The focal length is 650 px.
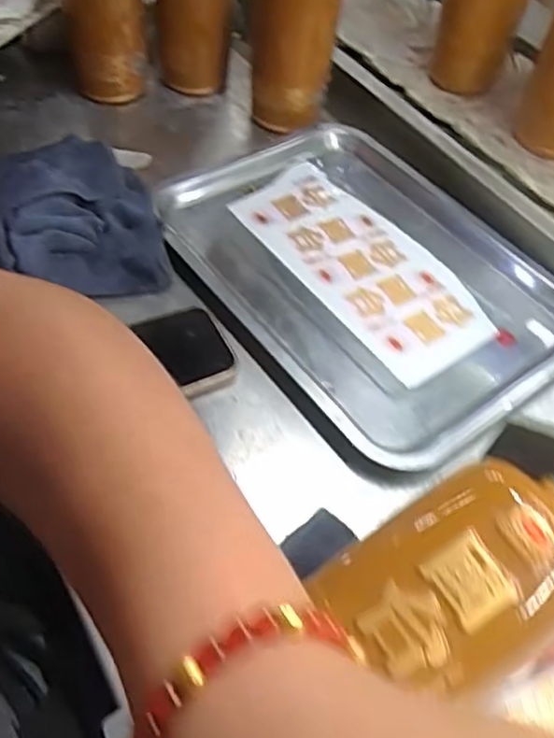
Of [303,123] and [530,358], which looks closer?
[530,358]

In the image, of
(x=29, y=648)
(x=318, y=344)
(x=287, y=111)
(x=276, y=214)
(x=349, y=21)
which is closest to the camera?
(x=29, y=648)

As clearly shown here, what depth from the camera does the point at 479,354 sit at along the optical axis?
0.53 m

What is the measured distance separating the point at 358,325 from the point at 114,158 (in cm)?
27.5

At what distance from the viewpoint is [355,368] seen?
0.51 meters

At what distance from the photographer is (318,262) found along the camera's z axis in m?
0.58

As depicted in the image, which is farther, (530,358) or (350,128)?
(350,128)

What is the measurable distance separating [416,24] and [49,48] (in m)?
0.46

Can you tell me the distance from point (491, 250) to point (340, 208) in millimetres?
149

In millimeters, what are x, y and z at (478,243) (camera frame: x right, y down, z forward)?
(193, -121, 619)

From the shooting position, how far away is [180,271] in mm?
536

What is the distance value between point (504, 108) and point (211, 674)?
72.5 cm

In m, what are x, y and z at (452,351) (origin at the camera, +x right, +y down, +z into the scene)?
(0.144, -0.015, 0.533)

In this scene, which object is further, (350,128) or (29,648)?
(350,128)

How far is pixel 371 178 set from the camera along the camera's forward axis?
2.167ft

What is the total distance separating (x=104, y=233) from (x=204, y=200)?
10.4cm

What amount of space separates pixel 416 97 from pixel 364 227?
0.20m

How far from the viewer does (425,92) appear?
2.359 feet

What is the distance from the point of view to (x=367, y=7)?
2.871 feet

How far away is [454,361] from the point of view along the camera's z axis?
527mm

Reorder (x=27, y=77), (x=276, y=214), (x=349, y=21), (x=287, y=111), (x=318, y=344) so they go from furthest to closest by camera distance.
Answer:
(x=349, y=21), (x=27, y=77), (x=287, y=111), (x=276, y=214), (x=318, y=344)

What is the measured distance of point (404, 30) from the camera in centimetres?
81.9

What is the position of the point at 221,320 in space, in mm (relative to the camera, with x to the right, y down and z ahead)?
(-44, -39, 513)
